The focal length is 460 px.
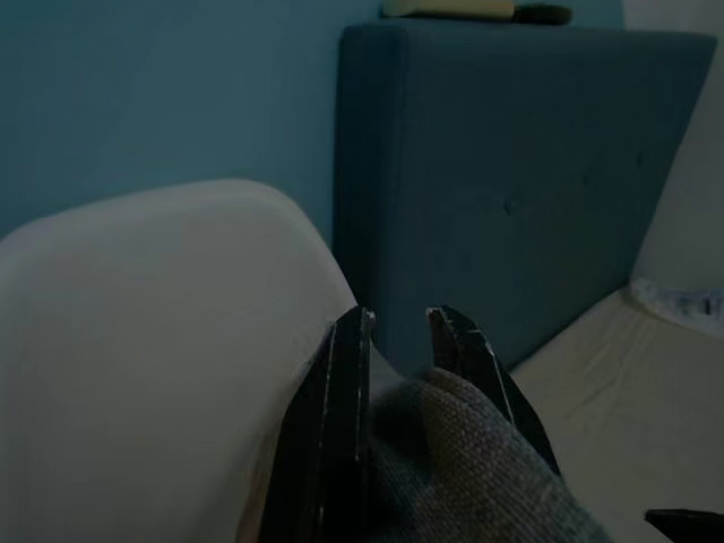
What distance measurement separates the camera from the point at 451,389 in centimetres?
7.4

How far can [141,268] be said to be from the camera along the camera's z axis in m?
0.371

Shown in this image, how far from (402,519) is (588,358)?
2.926ft

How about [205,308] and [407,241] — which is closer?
[205,308]

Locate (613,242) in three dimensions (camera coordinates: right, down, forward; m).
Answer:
(0.511, -0.057, 0.939)

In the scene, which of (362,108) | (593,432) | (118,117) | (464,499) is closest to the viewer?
(464,499)

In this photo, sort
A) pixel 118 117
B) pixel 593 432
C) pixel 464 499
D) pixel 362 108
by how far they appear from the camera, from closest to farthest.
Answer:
pixel 464 499
pixel 118 117
pixel 362 108
pixel 593 432

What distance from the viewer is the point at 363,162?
1.576 ft

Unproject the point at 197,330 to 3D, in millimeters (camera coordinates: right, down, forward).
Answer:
(-151, 55, 414)

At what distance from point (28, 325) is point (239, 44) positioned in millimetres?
275

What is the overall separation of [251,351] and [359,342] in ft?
1.272

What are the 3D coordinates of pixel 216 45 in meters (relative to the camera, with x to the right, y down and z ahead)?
(-0.124, -0.187, 0.381)

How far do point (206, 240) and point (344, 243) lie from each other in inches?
6.68

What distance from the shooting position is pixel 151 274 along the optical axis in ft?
1.235

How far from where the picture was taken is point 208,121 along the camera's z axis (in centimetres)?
39.8

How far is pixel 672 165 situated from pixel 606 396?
572 mm

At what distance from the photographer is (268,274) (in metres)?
0.453

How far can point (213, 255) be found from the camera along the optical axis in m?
0.410

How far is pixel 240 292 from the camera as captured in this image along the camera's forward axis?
1.426 ft

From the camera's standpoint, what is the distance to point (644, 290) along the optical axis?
3.385ft

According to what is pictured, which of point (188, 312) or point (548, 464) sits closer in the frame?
point (548, 464)

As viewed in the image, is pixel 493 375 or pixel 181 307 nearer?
pixel 493 375

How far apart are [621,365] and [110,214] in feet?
2.766
